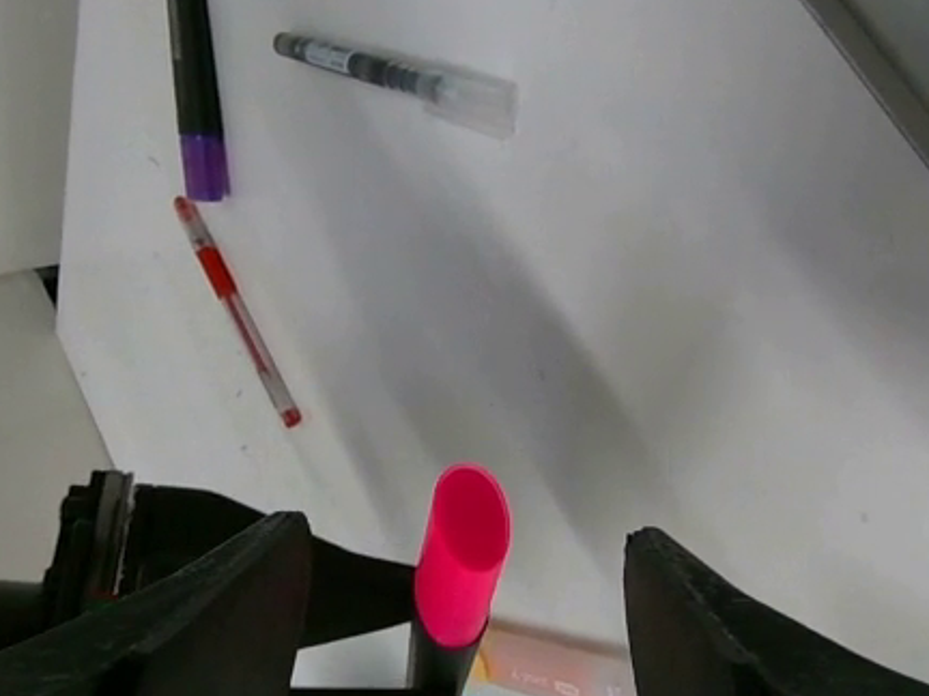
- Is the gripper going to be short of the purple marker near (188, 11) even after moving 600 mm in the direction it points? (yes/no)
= no
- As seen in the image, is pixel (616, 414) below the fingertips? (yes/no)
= no
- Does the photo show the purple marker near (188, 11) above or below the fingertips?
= above
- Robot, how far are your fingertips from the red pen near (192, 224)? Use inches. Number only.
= 15.2
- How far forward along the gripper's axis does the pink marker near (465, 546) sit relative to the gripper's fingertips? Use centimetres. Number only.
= 1.1
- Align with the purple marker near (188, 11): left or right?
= left
